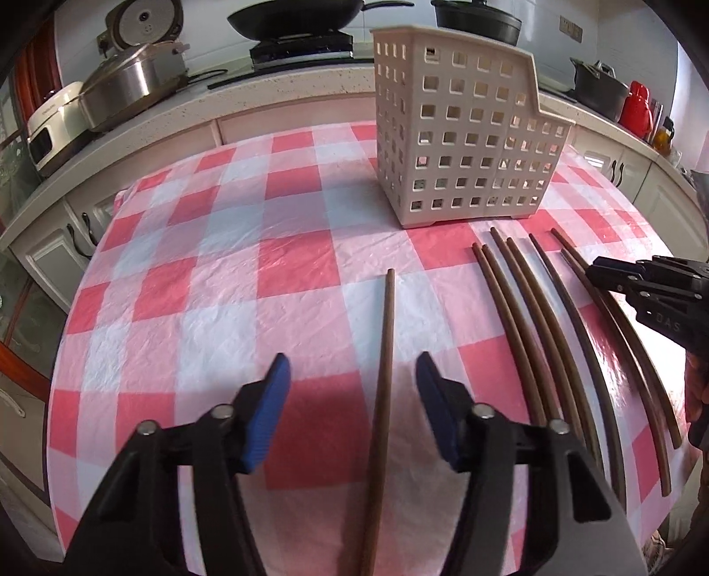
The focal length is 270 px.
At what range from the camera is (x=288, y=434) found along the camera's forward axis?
121mm

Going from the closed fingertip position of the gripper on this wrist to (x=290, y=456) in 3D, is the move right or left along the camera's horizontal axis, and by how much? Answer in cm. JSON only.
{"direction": "left", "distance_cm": 3.1}

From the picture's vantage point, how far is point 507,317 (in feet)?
0.501

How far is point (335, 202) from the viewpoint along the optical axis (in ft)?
0.761

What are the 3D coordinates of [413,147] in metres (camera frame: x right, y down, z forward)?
(0.037, -0.089, 0.149)

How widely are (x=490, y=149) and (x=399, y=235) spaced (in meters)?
0.095

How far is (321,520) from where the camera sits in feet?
0.311

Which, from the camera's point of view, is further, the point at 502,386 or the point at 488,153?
the point at 488,153

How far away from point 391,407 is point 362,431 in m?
0.019

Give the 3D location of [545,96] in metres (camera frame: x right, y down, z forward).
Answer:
(0.361, -0.367, 0.315)

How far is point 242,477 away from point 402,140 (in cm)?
21.6

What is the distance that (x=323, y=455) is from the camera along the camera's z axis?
4.54 inches

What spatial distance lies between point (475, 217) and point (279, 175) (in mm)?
202

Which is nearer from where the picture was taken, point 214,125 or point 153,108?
point 214,125

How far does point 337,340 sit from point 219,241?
137 mm

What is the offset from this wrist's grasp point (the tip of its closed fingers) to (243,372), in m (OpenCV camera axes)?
(-0.062, 0.011, 0.012)

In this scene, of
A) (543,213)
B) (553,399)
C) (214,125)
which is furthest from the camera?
(214,125)

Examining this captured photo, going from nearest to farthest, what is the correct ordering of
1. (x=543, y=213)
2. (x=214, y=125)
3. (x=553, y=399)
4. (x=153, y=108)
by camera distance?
(x=553, y=399)
(x=543, y=213)
(x=214, y=125)
(x=153, y=108)

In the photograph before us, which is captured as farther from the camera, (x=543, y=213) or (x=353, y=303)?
(x=543, y=213)

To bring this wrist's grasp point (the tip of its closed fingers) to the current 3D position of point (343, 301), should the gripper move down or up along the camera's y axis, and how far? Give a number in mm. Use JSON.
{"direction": "up", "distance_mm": 29}

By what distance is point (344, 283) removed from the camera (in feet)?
0.580

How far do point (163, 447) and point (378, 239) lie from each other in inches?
7.22

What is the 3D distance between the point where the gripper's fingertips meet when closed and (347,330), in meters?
0.029

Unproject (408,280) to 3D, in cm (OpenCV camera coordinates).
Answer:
(3.6, -0.7, 17.7)

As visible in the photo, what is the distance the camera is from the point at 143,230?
233mm

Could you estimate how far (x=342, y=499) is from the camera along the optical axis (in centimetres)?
10.2

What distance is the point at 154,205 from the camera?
262 mm
